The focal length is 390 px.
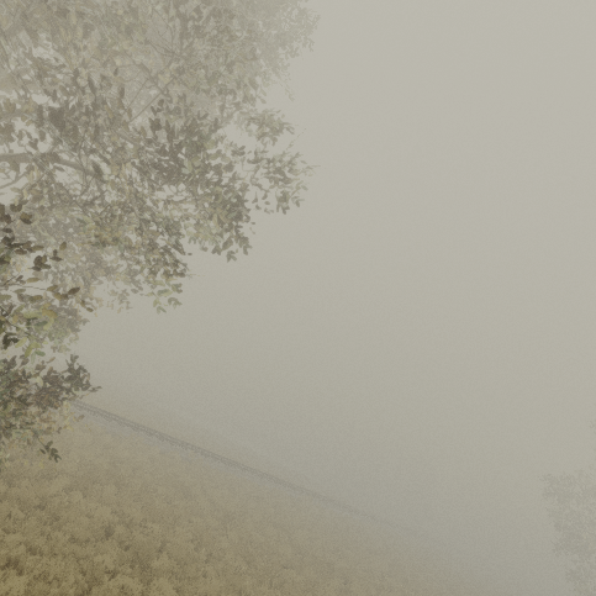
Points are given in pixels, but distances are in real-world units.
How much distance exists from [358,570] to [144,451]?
44.5ft

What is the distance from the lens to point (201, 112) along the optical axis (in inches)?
516

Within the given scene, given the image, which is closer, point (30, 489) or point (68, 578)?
point (68, 578)

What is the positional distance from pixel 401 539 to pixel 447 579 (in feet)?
44.3

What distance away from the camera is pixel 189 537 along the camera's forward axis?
14.2 meters

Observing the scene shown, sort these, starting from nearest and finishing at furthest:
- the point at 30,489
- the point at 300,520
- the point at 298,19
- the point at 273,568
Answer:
the point at 30,489
the point at 298,19
the point at 273,568
the point at 300,520

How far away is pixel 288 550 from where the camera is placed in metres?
17.7

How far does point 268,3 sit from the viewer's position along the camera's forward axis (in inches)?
434

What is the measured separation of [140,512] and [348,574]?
11652 mm

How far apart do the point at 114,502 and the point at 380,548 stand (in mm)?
25605

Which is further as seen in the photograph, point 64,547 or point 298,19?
point 298,19

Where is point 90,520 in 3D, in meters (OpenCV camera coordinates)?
(-6.08, 6.43, 11.22)

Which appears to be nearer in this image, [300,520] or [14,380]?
[14,380]

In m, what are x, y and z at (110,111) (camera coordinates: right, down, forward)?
(-3.22, -3.19, 6.30)

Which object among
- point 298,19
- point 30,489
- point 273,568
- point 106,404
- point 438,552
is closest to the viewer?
point 30,489

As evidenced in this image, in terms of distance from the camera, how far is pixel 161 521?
14.1m

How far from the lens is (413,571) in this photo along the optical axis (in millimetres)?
29668

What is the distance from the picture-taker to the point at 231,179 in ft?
28.9

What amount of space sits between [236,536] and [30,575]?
9.85 meters

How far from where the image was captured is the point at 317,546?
72.9ft

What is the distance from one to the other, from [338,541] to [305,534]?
10.9 ft
